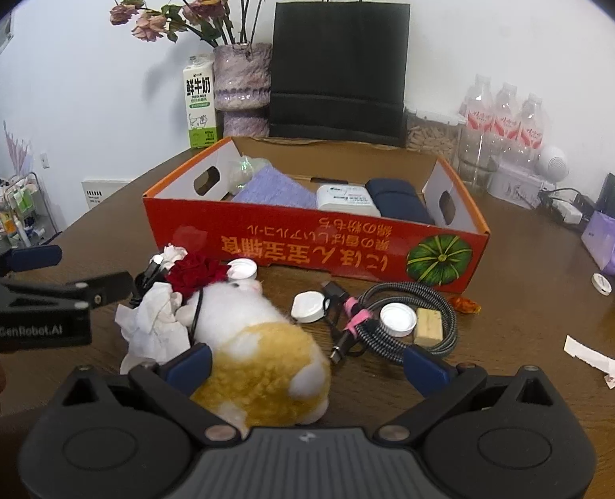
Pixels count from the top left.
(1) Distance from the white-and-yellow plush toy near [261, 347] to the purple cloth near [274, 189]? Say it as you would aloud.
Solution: twenty-five centimetres
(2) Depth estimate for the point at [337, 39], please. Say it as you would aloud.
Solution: forty-three centimetres
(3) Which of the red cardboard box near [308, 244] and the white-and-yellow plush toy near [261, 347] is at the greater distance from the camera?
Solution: the red cardboard box
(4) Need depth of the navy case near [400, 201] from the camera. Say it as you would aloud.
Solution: thirty-four centimetres
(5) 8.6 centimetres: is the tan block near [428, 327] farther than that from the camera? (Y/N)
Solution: Y
